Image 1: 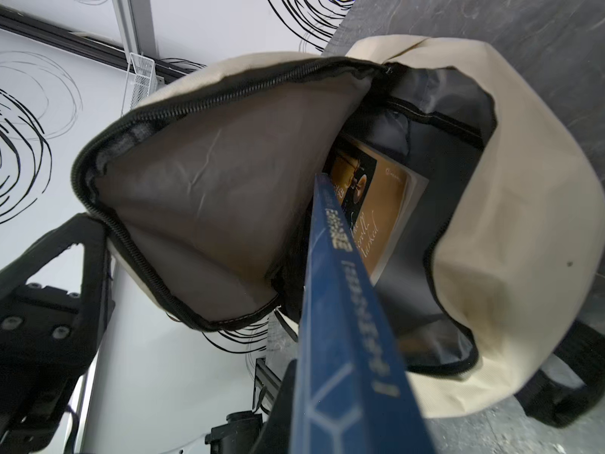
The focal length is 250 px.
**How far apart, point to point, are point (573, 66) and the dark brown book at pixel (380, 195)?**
17.5 centimetres

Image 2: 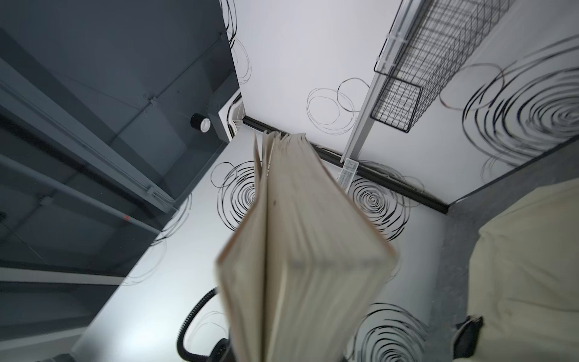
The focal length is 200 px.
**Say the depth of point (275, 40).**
63.0 centimetres

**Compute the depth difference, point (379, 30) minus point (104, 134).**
-175.1 centimetres

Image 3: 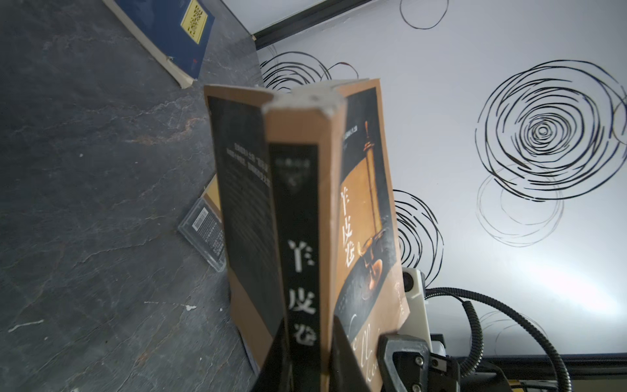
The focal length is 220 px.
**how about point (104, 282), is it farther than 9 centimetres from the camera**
yes

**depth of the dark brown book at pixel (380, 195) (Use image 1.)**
28.9 centimetres

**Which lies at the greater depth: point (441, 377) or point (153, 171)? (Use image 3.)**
point (153, 171)

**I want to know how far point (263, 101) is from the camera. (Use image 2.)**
87.6 centimetres

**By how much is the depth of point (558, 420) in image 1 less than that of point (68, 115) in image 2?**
144.2 centimetres

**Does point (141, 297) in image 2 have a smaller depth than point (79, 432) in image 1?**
no

